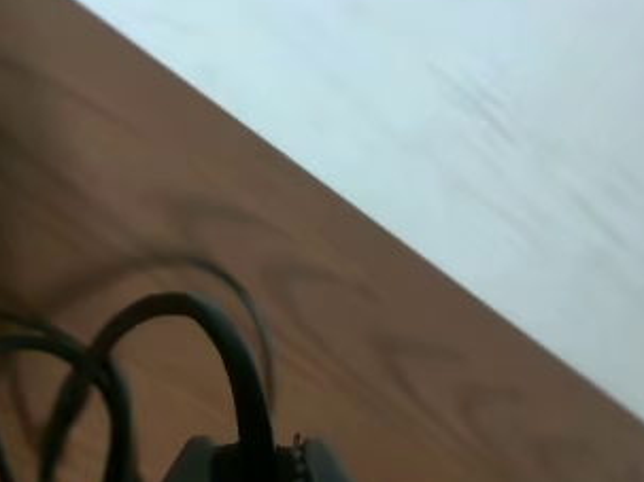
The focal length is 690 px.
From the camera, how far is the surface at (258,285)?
0.480 m

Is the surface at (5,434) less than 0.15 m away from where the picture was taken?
No

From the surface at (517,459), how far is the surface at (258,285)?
0.292 m

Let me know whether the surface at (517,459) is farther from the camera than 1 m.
No

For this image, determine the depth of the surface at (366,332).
0.536 m

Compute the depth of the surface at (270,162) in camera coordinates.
0.530 m

